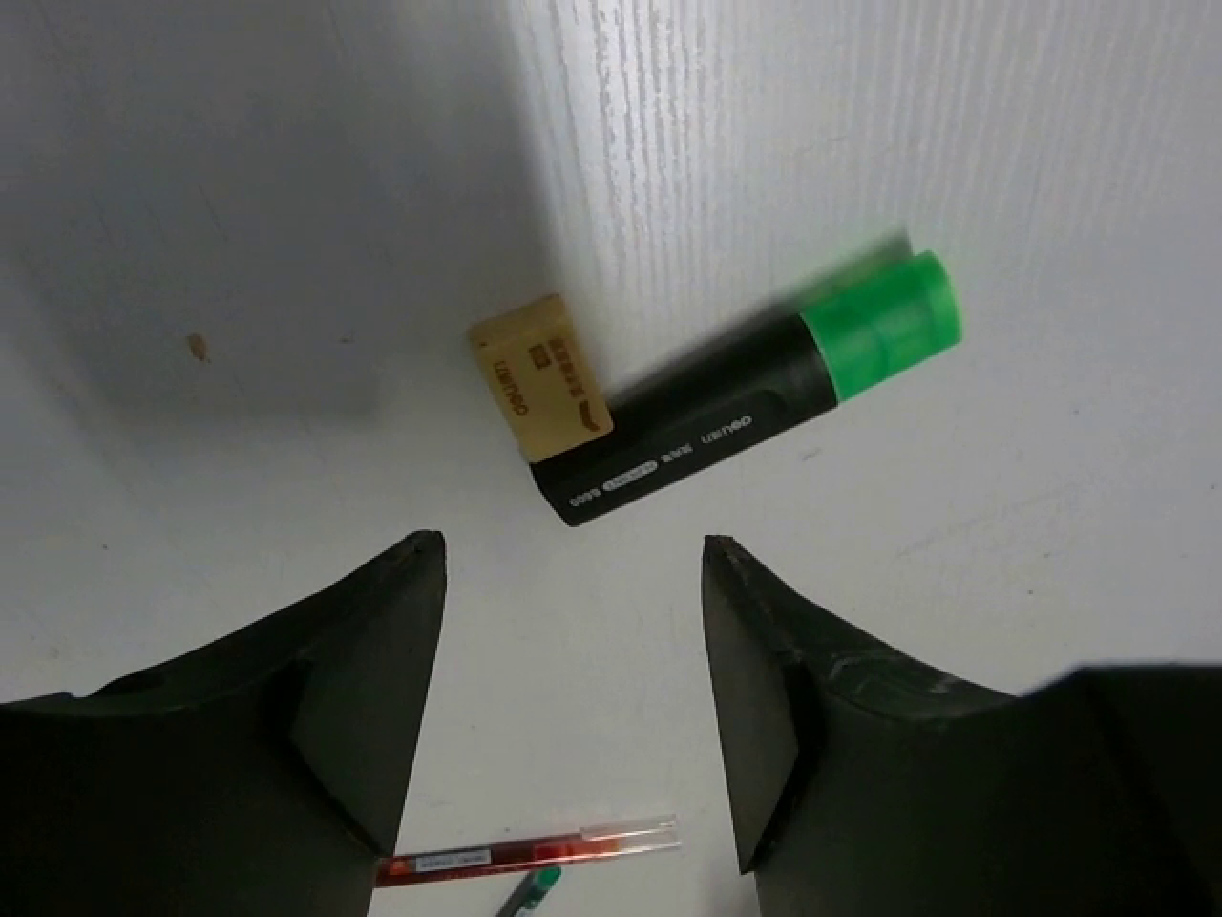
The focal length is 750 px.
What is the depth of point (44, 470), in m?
0.164
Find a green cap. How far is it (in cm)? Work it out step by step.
Position in the image: (881, 325)
Edge pixels: (820, 349), (952, 289)
Span in the image = sqrt((952 - 820)^2 + (349 - 289)^2) = 145 px
True span: about 3.2 cm
Depth = focal length * true span / span in the image = 750 * 3.2 / 145 = 16.6 cm
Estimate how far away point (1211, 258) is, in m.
0.195
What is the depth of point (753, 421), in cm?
17.8
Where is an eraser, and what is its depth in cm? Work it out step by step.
Position in the image: (537, 371)
Edge pixels: (512, 311), (568, 447)
Span in the image = sqrt((568 - 512)^2 + (447 - 311)^2) = 147 px
True span: about 3.3 cm
Depth = focal length * true span / span in the image = 750 * 3.3 / 147 = 16.8 cm
